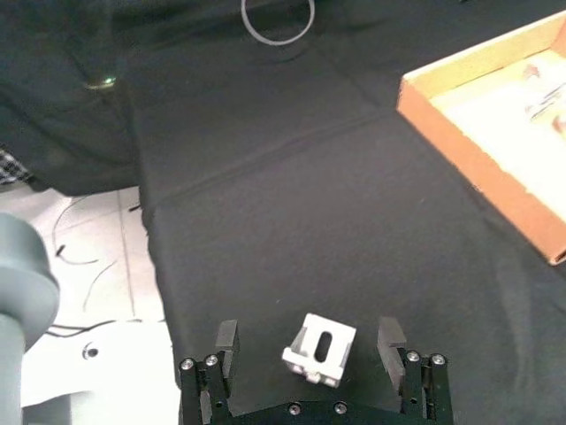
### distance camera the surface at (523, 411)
The depth is 21.1 cm.

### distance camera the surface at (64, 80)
The depth is 92.9 cm.

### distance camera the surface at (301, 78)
The depth is 40.4 cm.

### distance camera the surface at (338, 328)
The depth is 23.8 cm.

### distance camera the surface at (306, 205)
The depth is 30.8 cm.

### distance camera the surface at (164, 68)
The depth is 44.6 cm.

